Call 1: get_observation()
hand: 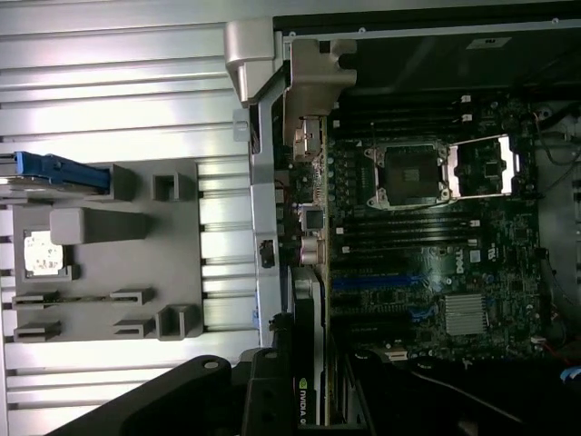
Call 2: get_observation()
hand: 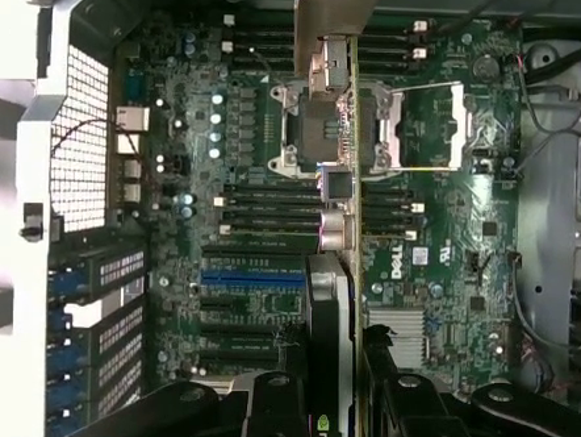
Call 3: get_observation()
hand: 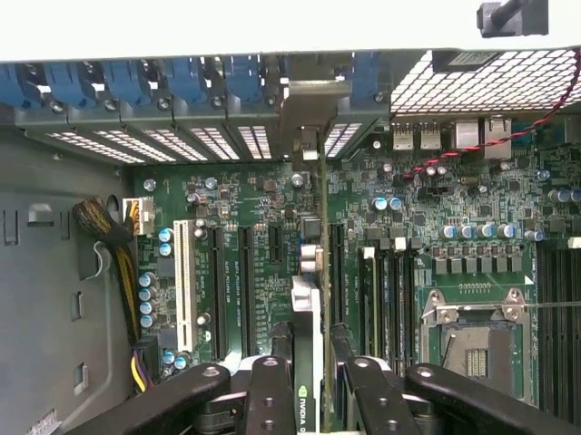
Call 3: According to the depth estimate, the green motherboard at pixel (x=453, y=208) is 9.7 in from the camera.
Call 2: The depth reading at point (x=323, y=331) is 5.6 in.
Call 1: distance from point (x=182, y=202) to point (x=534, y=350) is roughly 17.4 in
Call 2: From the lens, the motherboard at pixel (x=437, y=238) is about 15.9 in away.
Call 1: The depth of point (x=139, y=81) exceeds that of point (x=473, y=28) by 6.7 in.
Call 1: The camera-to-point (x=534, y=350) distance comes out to 15.9 in.
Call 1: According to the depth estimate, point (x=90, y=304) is 16.5 in from the camera.
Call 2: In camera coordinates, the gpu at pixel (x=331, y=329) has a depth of 5.6 in.
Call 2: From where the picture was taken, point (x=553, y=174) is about 16.1 in away.
